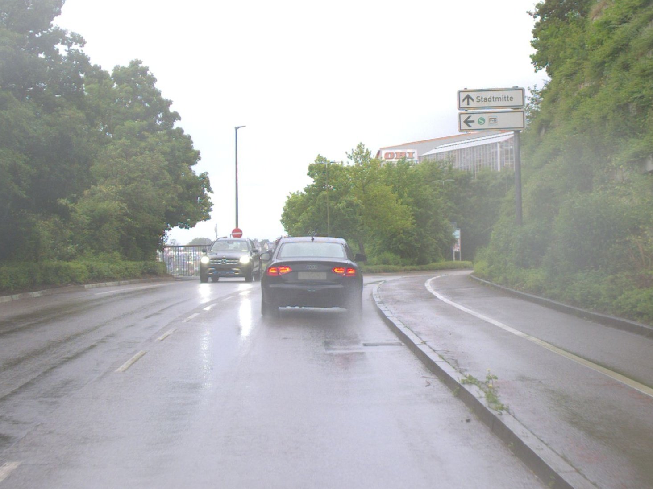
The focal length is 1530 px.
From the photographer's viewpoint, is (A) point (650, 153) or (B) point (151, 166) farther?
(B) point (151, 166)

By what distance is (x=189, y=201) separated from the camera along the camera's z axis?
2448 inches

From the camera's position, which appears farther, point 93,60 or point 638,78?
point 93,60

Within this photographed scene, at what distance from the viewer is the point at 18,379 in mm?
15212

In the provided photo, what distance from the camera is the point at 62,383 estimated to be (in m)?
14.5

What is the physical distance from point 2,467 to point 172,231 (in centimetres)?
5528

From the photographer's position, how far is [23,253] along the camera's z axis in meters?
40.7

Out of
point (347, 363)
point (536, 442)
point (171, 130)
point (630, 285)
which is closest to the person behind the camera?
point (536, 442)

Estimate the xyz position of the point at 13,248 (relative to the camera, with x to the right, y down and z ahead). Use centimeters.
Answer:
(-838, 12, 4073)

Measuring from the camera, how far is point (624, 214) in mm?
24469

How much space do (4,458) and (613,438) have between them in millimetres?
4023

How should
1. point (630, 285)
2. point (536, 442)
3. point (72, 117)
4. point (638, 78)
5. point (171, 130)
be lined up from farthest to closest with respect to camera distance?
point (171, 130), point (72, 117), point (638, 78), point (630, 285), point (536, 442)

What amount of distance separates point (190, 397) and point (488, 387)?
2634 mm

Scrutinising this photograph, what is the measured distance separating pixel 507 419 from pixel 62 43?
1128 inches

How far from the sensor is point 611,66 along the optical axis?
3388 centimetres

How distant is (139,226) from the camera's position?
54500 millimetres

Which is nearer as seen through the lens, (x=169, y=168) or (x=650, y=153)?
(x=650, y=153)

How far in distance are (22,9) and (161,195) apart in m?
17.6

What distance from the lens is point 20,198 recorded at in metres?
35.2

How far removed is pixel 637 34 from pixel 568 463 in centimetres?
2254

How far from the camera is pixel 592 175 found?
30741 millimetres

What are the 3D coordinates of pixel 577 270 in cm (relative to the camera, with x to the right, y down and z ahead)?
(424, 44, 2589)

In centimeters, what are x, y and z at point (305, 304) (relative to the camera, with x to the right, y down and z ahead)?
(-35, 100, 2541)
